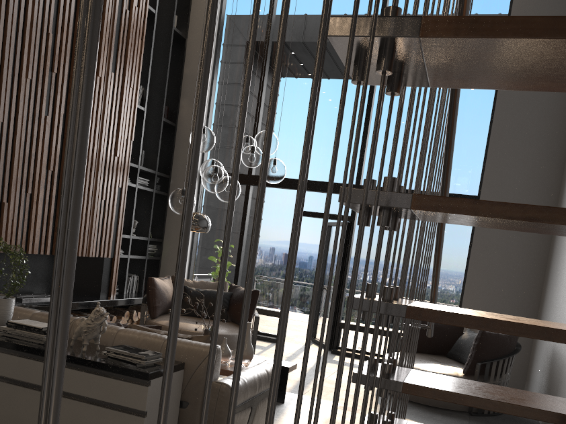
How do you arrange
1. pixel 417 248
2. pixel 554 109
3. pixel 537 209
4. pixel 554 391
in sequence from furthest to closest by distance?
pixel 554 109
pixel 554 391
pixel 417 248
pixel 537 209

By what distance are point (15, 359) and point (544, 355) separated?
5591 millimetres

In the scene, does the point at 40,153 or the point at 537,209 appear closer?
the point at 537,209

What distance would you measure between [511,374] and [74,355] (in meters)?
6.48

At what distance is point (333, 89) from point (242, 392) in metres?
6.59

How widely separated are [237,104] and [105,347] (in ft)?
22.2

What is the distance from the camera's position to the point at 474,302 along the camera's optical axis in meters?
8.04

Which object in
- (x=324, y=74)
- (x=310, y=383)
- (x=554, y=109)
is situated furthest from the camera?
(x=324, y=74)

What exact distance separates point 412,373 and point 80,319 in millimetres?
2542

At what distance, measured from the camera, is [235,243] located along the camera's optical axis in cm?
946

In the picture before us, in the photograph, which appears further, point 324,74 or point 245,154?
point 324,74

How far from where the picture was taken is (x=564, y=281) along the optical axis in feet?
20.1

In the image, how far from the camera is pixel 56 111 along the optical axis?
669 centimetres

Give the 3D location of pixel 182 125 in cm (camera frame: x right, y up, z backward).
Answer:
(-161, 136, -965)

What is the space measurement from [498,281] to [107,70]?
5.74 meters

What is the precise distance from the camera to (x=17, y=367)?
10.4 feet

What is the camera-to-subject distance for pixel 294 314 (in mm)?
13293

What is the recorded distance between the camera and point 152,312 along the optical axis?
694 cm

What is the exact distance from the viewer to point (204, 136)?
215 inches

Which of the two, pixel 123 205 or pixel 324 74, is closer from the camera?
pixel 123 205

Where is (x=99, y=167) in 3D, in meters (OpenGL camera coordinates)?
(-2.31, 0.55, -7.50)

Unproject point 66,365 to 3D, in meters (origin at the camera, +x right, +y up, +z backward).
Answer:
(-1.18, -0.83, -3.09)

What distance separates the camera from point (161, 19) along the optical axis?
30.7 ft
